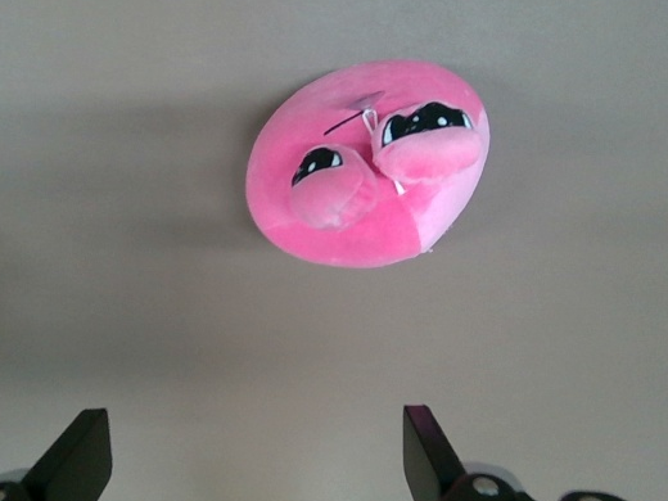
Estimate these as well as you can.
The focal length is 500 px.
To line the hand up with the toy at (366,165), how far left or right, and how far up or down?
right: 0.055 m; up: 0.085 m
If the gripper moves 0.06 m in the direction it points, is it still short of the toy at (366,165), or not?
yes
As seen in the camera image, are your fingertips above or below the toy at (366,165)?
below
